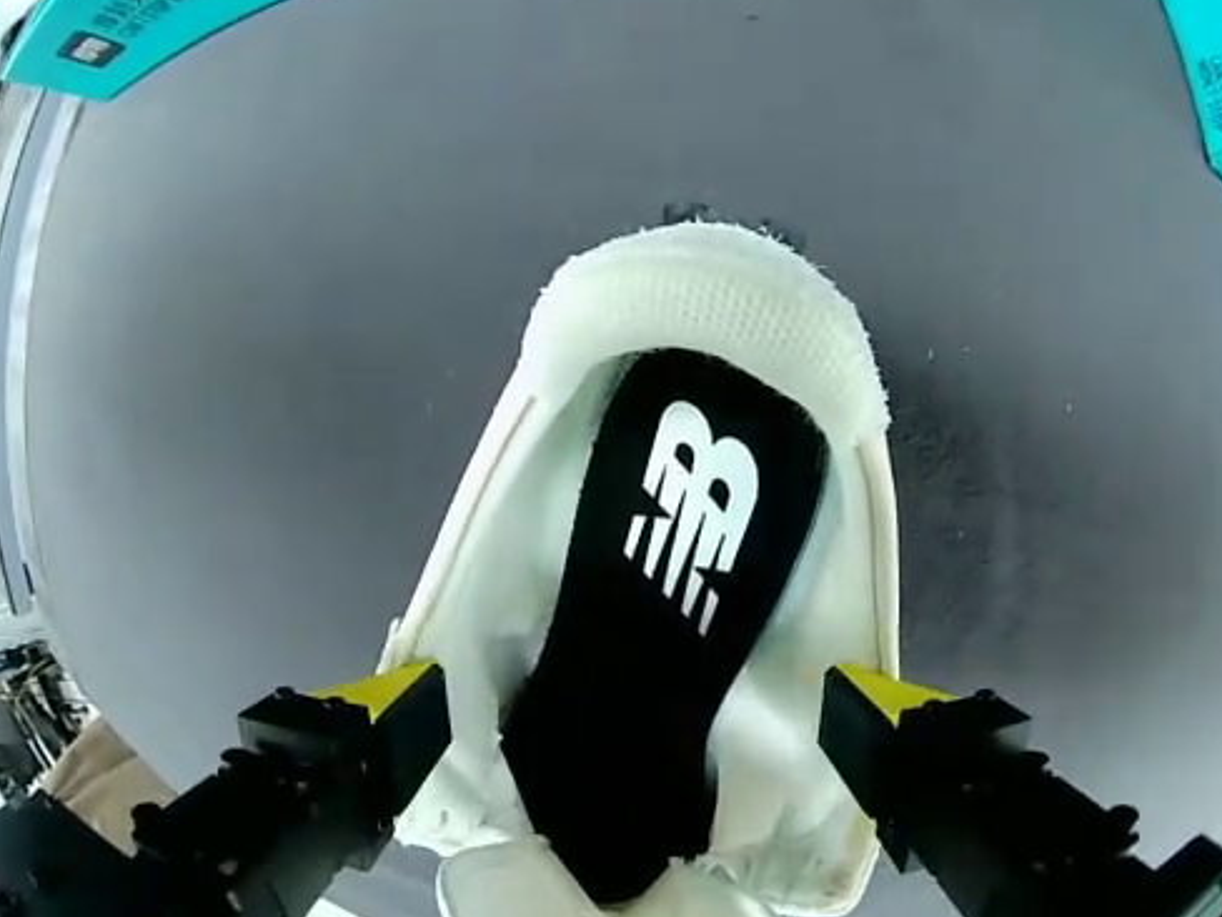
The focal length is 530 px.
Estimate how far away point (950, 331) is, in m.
0.151
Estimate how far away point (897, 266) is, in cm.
14.9
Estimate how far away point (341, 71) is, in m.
0.155
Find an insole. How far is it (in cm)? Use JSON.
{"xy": [702, 487], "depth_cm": 12.8}
